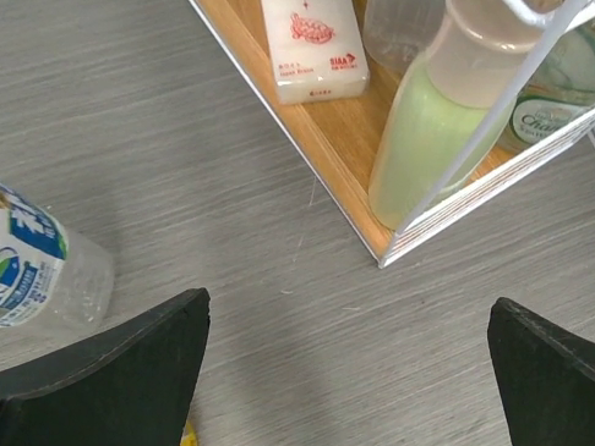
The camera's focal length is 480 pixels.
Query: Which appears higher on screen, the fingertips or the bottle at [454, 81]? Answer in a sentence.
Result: In the image, the bottle at [454, 81] appears higher than the fingertips.
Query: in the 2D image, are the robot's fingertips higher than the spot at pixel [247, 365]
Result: Yes.
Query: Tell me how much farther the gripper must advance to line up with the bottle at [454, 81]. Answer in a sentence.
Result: The gripper's remaining advance to be level with the bottle at [454, 81] is 11.0 centimeters.
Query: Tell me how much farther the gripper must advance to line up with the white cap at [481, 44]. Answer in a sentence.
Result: The gripper's remaining advance to be level with the white cap at [481, 44] is 9.9 centimeters.
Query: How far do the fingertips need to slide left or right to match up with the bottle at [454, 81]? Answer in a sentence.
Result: In the left-right direction, the bottle at [454, 81] is displaced from the claw by 4.7 centimeters to the right.
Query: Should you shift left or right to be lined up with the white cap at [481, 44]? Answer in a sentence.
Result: The side of the gripper that the white cap at [481, 44] is on is the right.
